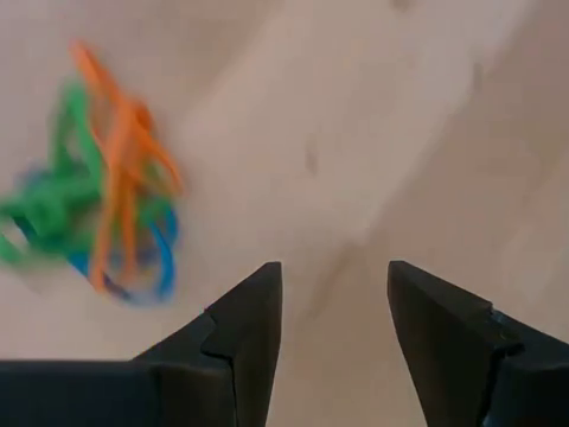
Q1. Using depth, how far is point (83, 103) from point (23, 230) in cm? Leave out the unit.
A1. 6

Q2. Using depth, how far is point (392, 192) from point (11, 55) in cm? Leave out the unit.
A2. 18

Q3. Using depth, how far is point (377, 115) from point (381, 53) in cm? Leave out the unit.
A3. 3

